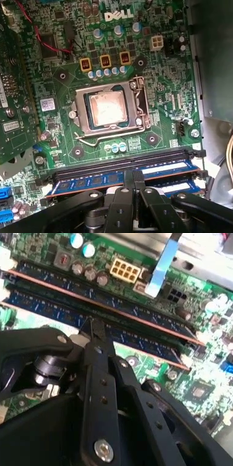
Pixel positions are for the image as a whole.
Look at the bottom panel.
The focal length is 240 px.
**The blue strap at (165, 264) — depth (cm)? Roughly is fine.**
I'd say 15 centimeters.

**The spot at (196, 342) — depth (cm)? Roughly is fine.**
I'd say 17 centimeters.

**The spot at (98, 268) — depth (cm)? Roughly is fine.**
I'd say 16 centimeters.

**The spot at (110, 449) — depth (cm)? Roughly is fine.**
I'd say 6 centimeters.

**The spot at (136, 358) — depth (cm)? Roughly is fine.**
I'd say 20 centimeters.

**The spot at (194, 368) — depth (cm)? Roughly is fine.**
I'd say 22 centimeters.

